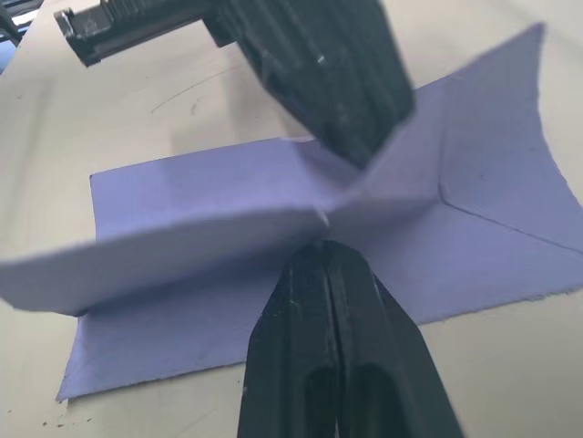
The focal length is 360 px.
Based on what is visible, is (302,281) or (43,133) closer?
(302,281)

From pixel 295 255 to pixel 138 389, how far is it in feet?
0.184

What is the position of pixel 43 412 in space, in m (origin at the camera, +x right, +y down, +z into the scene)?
(-0.065, 0.051, 0.093)

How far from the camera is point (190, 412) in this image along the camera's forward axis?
0.086 meters

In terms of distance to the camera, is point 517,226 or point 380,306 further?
point 517,226

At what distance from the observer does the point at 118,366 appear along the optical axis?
0.310ft

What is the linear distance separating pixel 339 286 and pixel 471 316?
4.2cm

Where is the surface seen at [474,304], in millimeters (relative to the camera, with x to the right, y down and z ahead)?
(46, 22, 90)

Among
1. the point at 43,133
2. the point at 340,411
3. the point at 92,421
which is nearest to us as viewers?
the point at 340,411

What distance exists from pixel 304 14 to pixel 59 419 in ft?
0.371

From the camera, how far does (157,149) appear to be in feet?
0.543

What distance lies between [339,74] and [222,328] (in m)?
0.067

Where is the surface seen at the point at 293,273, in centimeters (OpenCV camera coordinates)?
(0.0, 1.2, 7.3)

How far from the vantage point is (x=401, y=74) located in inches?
2.77

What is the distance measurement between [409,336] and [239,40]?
0.070 metres

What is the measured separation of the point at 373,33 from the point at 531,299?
75 mm

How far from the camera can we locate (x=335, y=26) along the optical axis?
7.0 centimetres

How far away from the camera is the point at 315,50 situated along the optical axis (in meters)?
0.070

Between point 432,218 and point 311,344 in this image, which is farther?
point 432,218

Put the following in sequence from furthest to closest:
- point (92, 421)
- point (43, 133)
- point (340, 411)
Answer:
point (43, 133) > point (92, 421) > point (340, 411)

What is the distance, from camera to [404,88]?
0.241 feet

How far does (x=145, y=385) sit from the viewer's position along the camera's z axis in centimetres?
9.2

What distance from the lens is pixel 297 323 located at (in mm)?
62
